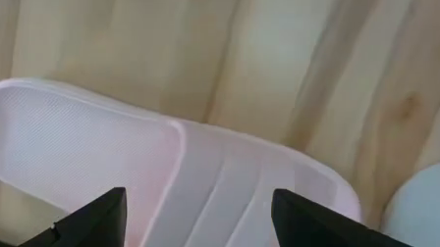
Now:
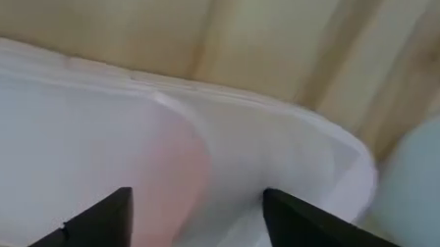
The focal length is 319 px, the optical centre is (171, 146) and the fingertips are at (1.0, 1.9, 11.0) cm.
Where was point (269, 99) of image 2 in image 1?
[256, 136]
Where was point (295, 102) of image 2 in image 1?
[282, 143]
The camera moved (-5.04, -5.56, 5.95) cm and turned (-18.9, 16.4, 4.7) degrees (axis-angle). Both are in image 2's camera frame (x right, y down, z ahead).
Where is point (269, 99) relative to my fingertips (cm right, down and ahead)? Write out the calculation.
Match in image 1: (256, 136)
Lens distortion: small
With the camera's turn undone = (256, 136) rotated by (18.9, -16.4, -4.7) degrees = (159, 24)
Shift in x = 159 - 269 = -110 px
Pixels from centre = 159 - 171 = -12 px
Depth = (focal length · move right - pixels from centre · move ahead) / shift = (319 · (-5.04) - (-12) · 5.95) / (-110) = (-1607.76 - (-71.4)) / (-110) = -1536.36 / (-110) = 14.0 cm
Right of the camera = (x - centre x) · depth / focal length = (269 - 171) · 14.0 / 319 = 4.3 cm
Down from the camera = (y - centre y) · depth / focal length = (99 - 146) · 14.0 / 319 = -2.1 cm
Offset = (right, down, depth) - fingertips = (4.3, -2.1, 14.0) - (1.0, 1.9, 11.0) = (3.3, -4.0, 3.0) cm
Would the fingertips close on that exact spot? no
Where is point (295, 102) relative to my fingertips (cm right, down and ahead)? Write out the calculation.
Match in image 1: (282, 143)
Lens distortion: small
With the camera's turn undone = (282, 143) rotated by (18.9, -16.4, -4.7) degrees = (185, 30)
Shift in x = 185 - 295 = -110 px
Pixels from centre = 185 - 171 = 14 px
Depth = (focal length · move right - pixels from centre · move ahead) / shift = (319 · (-5.04) - 14 · 5.95) / (-110) = (-1607.76 - 83.3) / (-110) = -1691.06 / (-110) = 15.4 cm
Right of the camera = (x - centre x) · depth / focal length = (295 - 171) · 15.4 / 319 = 6.0 cm
Down from the camera = (y - centre y) · depth / focal length = (102 - 146) · 15.4 / 319 = -2.1 cm
Offset = (right, down, depth) - fingertips = (6.0, -2.1, 15.4) - (1.0, 1.9, 11.0) = (5.0, -4.0, 4.4) cm
Would the fingertips close on that exact spot? no
